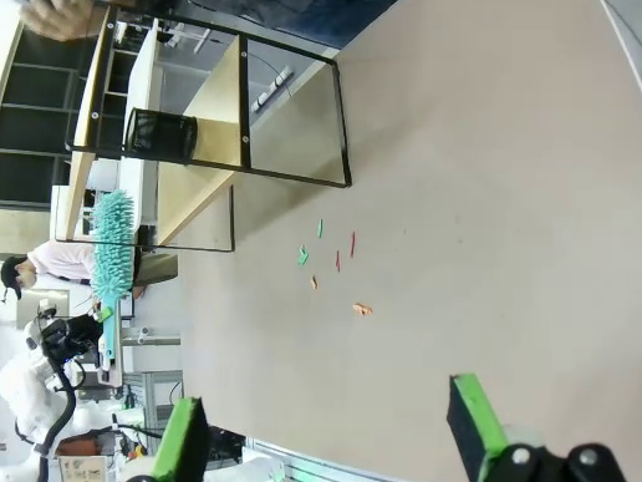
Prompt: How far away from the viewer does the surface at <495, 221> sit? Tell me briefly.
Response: Depth: 0.41 m.

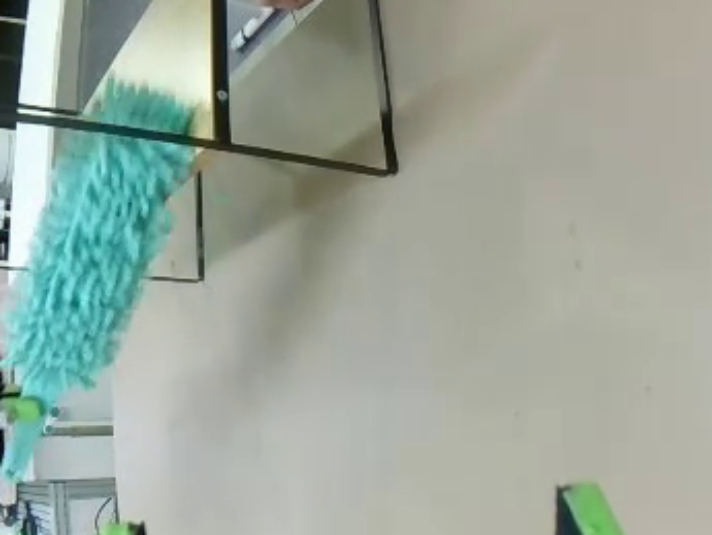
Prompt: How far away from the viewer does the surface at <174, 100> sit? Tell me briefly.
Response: Depth: 0.57 m.

